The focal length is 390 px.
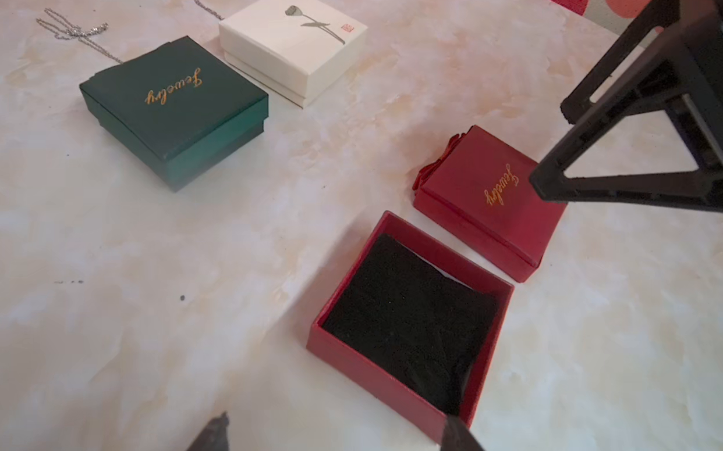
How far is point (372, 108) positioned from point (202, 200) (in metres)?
0.158

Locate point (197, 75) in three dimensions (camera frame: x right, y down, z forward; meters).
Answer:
(-0.111, -0.095, 0.254)

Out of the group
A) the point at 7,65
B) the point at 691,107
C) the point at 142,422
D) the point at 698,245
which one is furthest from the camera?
the point at 698,245

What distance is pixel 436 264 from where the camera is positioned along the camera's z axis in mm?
233

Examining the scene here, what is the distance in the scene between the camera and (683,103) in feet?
0.525

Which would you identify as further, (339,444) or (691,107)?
(339,444)

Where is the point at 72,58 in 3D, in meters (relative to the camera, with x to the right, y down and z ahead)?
(-0.229, -0.124, 0.290)

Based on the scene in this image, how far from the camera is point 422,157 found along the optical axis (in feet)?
1.007

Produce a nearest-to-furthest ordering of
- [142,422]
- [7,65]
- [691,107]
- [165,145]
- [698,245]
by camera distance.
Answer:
[691,107] → [142,422] → [165,145] → [7,65] → [698,245]

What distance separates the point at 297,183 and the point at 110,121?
0.123 meters

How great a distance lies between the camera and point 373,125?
1.035 feet

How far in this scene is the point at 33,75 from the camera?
27.3 centimetres

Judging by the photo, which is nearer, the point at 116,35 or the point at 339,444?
the point at 339,444

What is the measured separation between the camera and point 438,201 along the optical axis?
0.858ft

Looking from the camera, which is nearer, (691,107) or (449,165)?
(691,107)

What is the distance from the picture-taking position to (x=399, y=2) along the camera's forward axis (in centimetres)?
43.5

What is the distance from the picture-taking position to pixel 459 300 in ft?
0.728

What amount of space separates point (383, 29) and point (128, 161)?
27.6cm

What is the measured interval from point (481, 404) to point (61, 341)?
0.707 feet

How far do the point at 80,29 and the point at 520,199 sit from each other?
0.373 m

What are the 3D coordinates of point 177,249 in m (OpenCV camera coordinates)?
(-0.109, 0.013, 0.225)

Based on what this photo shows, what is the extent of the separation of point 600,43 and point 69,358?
0.572m

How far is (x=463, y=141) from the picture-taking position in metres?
0.294
